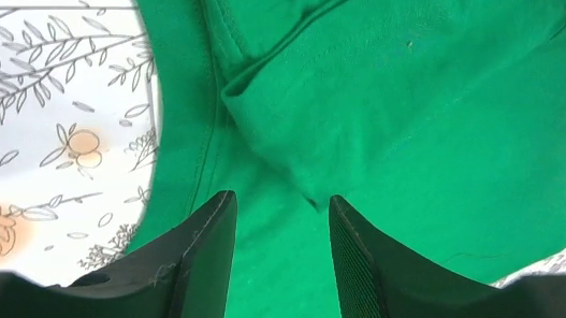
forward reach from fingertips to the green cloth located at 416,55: 3 in
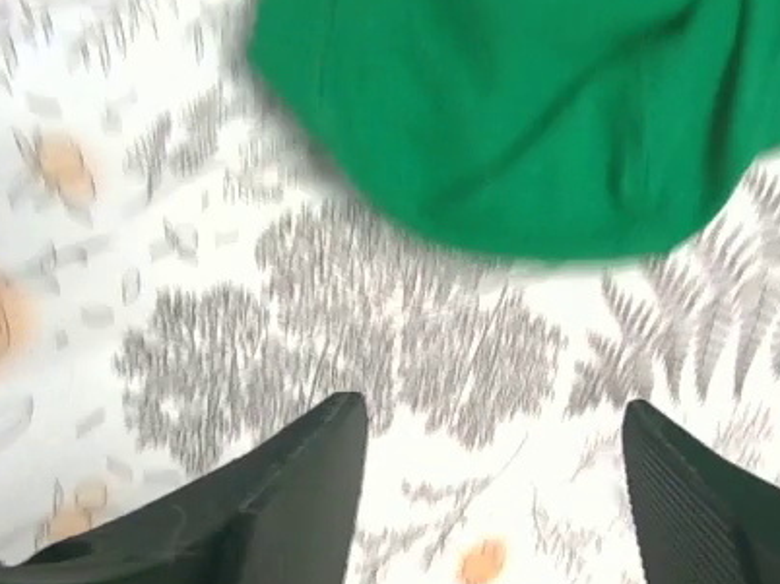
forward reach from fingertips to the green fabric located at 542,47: 5 in
